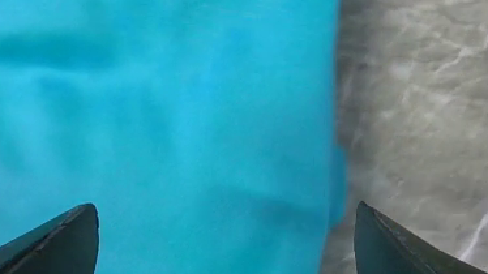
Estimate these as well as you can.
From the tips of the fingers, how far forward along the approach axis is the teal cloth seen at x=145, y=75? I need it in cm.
Estimated 8.3 cm.

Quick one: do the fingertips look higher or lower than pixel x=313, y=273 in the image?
The fingertips are higher in the image.

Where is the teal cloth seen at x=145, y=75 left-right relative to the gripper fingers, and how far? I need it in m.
0.036 m to the left to line up with the teal cloth seen at x=145, y=75.

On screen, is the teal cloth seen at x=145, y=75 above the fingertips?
Yes.

